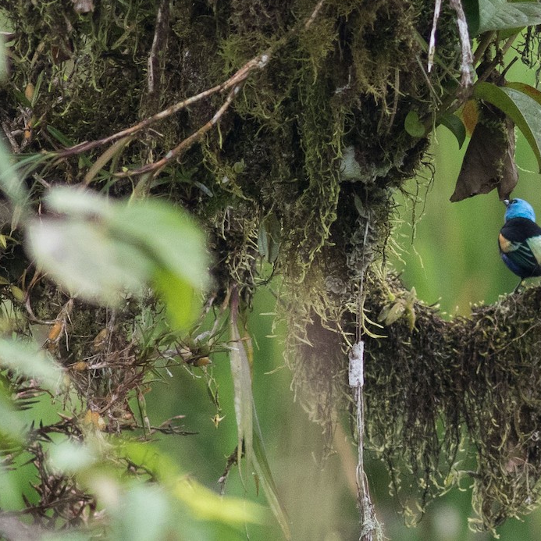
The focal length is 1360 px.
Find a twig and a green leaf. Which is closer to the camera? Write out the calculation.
Twig: pixel (200, 129), depth ≈ 145.4 cm
Green leaf: pixel (120, 250), depth ≈ 96.4 cm
Depths: 96.4 < 145.4
Closer to the camera: green leaf
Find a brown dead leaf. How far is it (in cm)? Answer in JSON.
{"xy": [488, 158], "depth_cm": 165.5}
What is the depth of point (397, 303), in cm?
170.0
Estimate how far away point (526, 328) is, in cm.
170.7
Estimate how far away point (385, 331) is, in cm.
172.0
